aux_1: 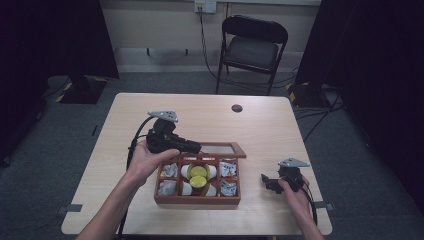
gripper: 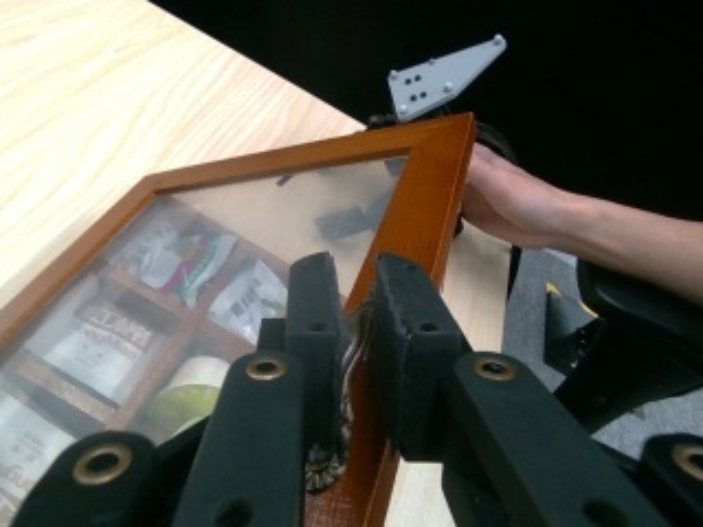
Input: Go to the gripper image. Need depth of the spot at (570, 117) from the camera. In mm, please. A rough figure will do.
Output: 616 mm
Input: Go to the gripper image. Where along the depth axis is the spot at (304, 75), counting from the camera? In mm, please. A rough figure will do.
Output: 682 mm
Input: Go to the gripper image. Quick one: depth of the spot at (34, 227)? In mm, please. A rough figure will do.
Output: 291 mm
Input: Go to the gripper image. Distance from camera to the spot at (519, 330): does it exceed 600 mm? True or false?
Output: true
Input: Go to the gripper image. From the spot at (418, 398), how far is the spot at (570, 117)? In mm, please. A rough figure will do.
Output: 629 mm
